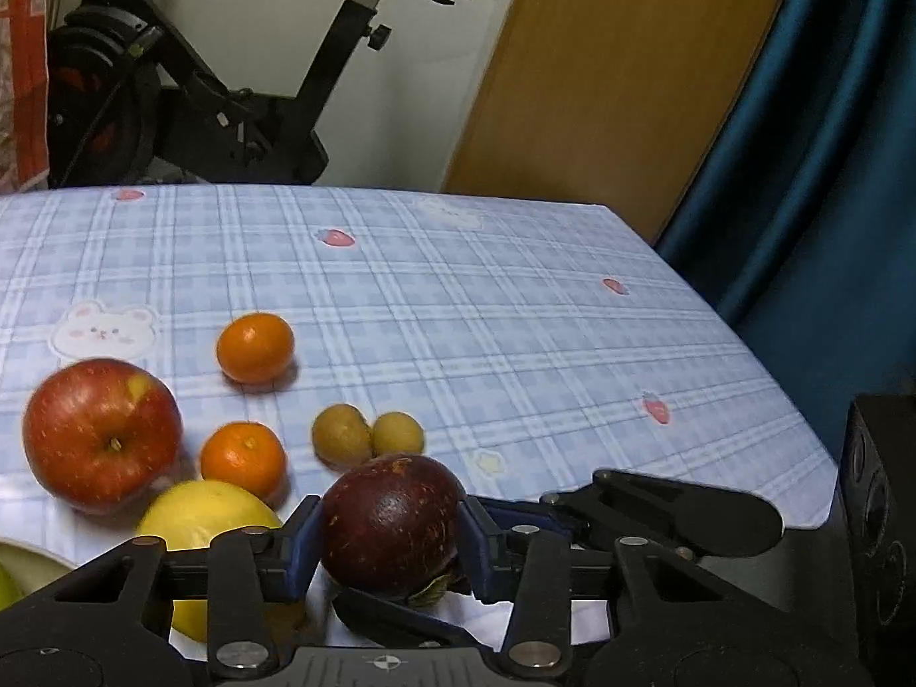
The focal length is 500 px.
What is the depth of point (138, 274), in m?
0.287
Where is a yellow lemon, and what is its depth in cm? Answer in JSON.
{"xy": [204, 519], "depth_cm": 14.4}
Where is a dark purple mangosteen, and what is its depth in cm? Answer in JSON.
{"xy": [390, 527], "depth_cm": 14.7}
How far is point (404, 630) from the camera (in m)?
0.137
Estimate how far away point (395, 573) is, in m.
0.145
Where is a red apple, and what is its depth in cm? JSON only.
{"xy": [102, 437], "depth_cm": 15.7}
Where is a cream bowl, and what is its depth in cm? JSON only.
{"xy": [32, 555], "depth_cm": 13.7}
